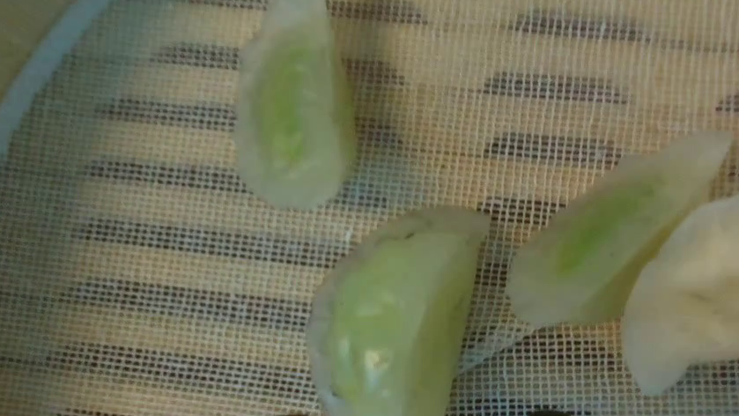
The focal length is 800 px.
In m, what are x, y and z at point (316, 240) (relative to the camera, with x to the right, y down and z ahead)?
(-0.011, 0.007, 0.168)

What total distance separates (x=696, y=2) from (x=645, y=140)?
0.031 meters

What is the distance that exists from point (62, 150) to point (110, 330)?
0.134ft

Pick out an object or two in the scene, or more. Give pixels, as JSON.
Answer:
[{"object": "translucent green dumpling", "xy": [391, 330]}]

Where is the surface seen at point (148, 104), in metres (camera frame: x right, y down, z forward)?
(-0.048, -0.022, 0.175)

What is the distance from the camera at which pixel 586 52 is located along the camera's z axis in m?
0.170

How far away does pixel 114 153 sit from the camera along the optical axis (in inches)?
6.87

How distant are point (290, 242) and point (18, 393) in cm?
6.6

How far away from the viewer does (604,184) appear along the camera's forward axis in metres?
0.156

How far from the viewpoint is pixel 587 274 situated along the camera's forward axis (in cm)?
14.7

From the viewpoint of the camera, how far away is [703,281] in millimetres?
141

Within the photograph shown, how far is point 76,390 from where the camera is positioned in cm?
16.8

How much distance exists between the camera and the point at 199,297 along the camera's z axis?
169 millimetres

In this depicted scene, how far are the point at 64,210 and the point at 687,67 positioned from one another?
136 mm

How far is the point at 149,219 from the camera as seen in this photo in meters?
0.172
